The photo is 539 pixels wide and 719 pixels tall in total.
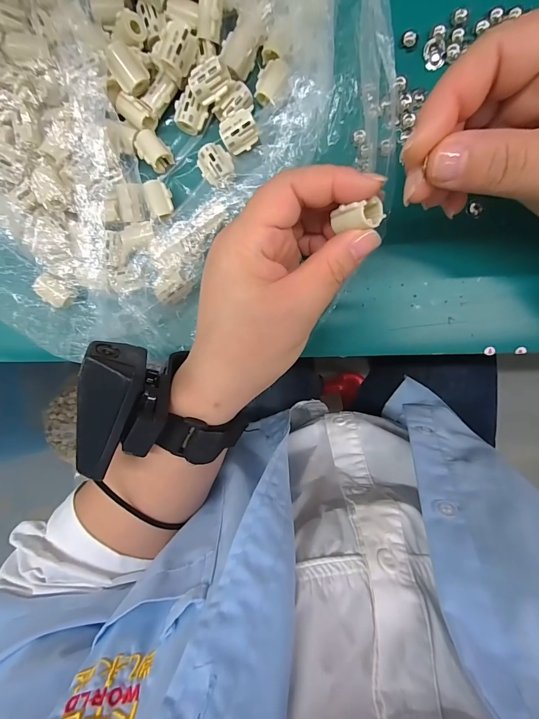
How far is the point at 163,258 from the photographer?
20.1 cm

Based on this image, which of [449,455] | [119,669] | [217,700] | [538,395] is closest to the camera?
[217,700]

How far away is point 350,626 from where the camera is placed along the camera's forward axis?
0.478 ft

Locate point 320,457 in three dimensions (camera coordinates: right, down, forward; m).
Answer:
(0.044, 0.083, 0.286)

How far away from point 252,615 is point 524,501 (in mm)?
161

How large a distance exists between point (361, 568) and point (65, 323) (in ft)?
0.71

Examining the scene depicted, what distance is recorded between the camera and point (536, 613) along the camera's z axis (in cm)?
13.9

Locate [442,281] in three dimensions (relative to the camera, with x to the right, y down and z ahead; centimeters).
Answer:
(10.6, -4.8, 20.6)

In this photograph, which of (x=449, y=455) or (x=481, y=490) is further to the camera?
(x=449, y=455)

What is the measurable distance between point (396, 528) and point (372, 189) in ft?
0.57

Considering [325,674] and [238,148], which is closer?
[325,674]

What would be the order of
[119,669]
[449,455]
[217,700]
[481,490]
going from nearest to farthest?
[217,700] < [119,669] < [481,490] < [449,455]

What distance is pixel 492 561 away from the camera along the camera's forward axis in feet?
0.52

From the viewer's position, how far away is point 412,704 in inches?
5.46

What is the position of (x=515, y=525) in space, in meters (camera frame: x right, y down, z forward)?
(0.129, 0.087, 0.176)

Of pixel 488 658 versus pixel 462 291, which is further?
pixel 462 291

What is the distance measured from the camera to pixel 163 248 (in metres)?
0.20

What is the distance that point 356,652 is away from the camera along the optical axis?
140 mm

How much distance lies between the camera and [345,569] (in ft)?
0.54

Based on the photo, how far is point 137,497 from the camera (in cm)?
20.8

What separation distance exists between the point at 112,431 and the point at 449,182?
0.19 metres

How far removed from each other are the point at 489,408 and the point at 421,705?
0.38 meters

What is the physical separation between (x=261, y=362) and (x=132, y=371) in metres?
0.06
